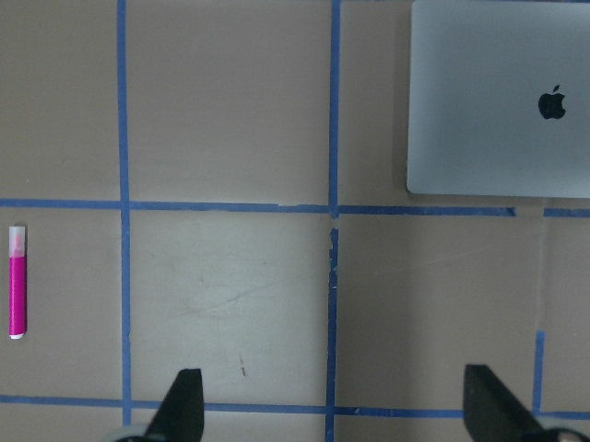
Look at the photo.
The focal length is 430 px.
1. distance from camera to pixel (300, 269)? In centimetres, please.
49.6
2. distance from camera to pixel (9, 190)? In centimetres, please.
49.7
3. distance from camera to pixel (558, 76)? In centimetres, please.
47.0
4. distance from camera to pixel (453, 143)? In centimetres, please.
47.6
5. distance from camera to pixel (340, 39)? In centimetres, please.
47.9
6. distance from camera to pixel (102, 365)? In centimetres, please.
50.9
